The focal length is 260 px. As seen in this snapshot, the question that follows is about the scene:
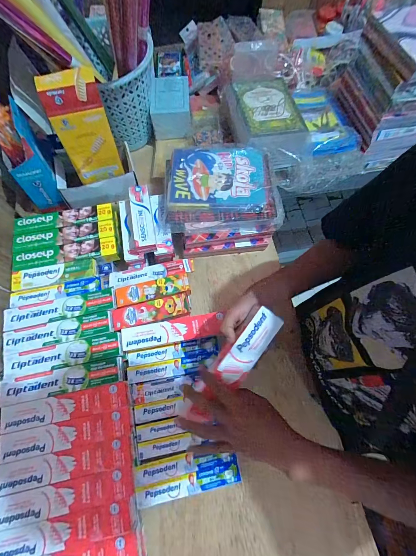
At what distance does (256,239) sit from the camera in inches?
24.99

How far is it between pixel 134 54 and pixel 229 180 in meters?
0.32

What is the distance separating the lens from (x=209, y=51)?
768 mm

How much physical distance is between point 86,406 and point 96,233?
0.36 meters

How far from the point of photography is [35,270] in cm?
55.1

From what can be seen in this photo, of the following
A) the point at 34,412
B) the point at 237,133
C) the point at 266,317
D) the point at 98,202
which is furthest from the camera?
the point at 98,202

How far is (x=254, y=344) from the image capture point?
0.42 m

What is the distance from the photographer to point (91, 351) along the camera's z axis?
49.9 cm

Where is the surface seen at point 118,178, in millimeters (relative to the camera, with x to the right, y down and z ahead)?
(-224, -246, 640)

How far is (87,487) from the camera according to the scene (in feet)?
1.40

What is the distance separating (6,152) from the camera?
22.63 inches

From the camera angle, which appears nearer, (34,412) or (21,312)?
(34,412)

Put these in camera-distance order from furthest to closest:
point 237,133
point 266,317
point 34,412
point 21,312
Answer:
point 237,133
point 21,312
point 34,412
point 266,317

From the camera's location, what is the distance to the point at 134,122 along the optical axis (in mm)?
686

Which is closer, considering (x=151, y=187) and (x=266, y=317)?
(x=266, y=317)

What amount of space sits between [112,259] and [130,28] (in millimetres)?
440

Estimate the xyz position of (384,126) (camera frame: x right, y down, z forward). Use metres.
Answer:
(0.436, -0.376, 0.664)

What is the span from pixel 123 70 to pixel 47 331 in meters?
0.59

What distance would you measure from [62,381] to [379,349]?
0.52 meters

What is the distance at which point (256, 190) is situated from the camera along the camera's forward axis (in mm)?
584

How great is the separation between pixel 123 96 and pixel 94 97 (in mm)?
137

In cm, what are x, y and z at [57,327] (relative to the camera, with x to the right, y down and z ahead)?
(-30.3, 9.9, 51.1)
